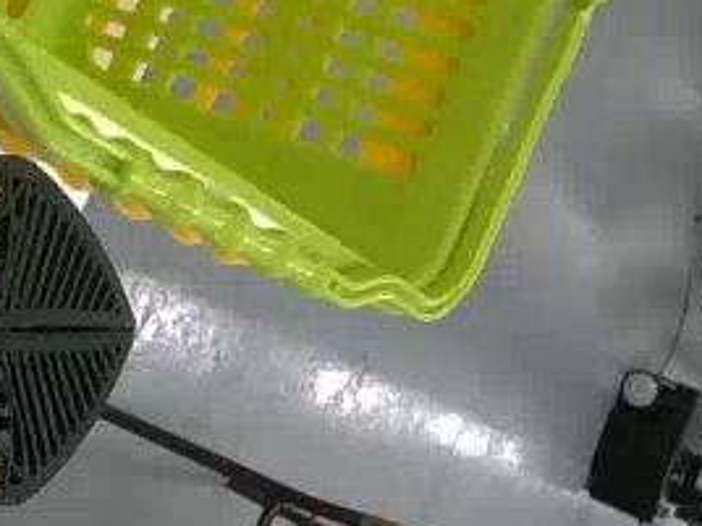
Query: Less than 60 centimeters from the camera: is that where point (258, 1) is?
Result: yes
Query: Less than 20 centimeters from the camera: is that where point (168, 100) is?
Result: no
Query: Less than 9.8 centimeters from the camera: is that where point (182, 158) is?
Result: no
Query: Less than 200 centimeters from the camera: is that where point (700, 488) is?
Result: no
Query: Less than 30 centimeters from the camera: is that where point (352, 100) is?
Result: no
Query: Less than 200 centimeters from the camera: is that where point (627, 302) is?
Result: no
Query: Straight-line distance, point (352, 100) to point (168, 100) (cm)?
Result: That's roughly 7.2 centimeters.
